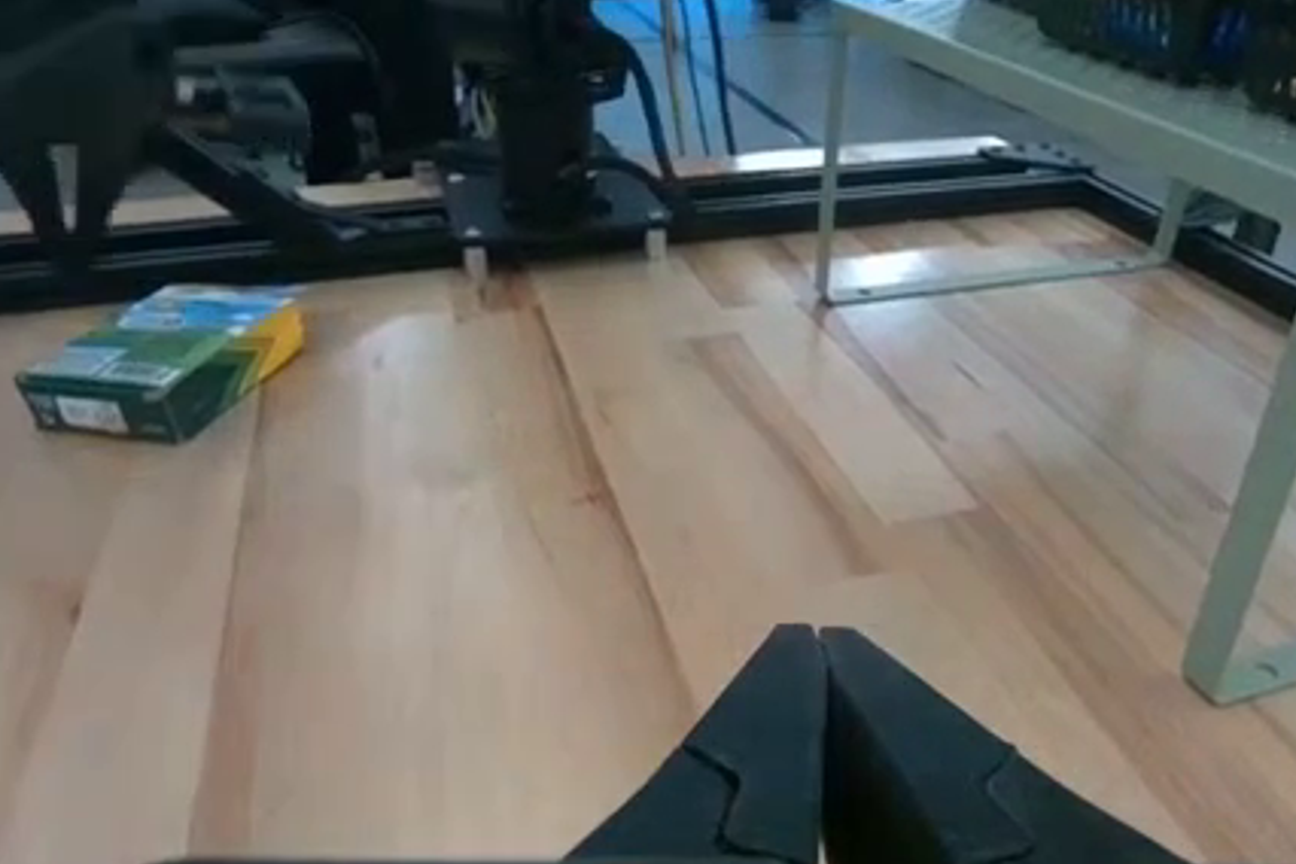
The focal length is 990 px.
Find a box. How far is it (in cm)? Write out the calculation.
Pixel: (153, 372)
Endpoints: (67, 427), (296, 290)
Size in pixels = sqrt((296 - 67)^2 + (427 - 290)^2) = 267 px
Physical size: about 11.8 cm
Distance from the camera = focal length * physical size / size in pixels = 990 * 11.8 / 267 = 43.8 cm
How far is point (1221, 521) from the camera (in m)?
0.380
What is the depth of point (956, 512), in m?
0.381
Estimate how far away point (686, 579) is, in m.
0.344
